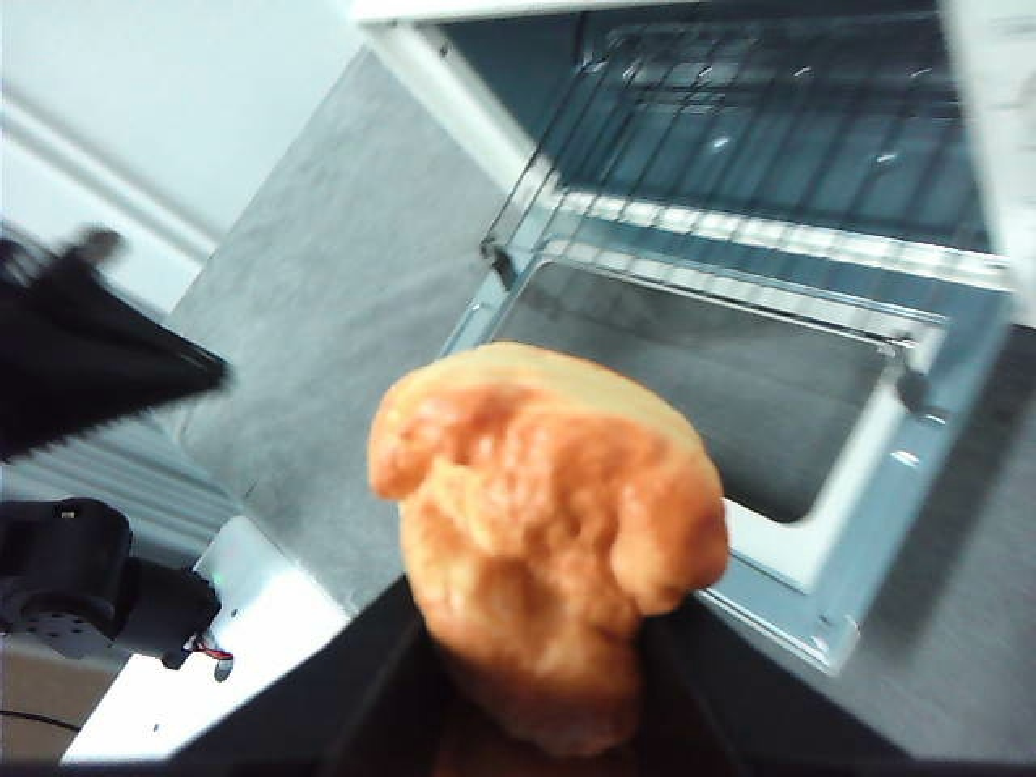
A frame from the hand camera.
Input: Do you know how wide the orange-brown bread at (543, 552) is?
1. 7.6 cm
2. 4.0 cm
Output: 2.
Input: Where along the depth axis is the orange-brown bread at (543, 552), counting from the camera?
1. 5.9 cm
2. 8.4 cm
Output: 2.
